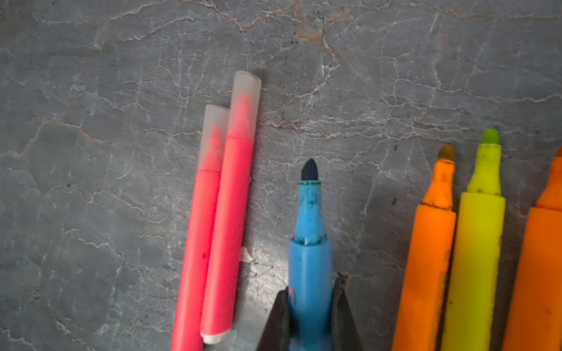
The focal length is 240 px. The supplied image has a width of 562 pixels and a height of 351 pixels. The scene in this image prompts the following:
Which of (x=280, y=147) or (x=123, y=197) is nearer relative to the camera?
(x=280, y=147)

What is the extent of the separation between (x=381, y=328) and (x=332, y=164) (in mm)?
75

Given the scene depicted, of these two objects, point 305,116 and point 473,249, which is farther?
point 305,116

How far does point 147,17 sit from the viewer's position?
7.46 inches

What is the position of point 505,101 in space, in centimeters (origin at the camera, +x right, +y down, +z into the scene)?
(9.8, -3.0, 9.5)

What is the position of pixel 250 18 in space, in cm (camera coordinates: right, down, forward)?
(-1.8, -9.2, 15.2)

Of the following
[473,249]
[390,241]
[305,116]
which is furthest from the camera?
[305,116]

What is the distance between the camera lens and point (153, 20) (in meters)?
0.19

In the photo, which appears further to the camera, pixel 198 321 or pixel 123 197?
pixel 123 197

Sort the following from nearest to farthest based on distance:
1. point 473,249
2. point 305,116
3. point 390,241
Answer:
point 473,249, point 390,241, point 305,116

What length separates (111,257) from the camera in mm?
180

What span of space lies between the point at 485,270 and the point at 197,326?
0.14m

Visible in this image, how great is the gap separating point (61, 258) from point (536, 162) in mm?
293

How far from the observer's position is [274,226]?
13.4 centimetres

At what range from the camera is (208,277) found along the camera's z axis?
13.3 cm

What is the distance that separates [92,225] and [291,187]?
6.04 inches

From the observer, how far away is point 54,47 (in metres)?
0.23

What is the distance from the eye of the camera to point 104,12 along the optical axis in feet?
0.69

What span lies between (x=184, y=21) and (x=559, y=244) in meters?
0.23

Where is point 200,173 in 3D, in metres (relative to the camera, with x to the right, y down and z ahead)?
(-0.043, -0.001, 0.140)

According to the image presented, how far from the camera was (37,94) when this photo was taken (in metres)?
0.23

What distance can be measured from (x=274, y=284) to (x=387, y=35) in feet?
0.44

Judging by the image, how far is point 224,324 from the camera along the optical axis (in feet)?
0.43
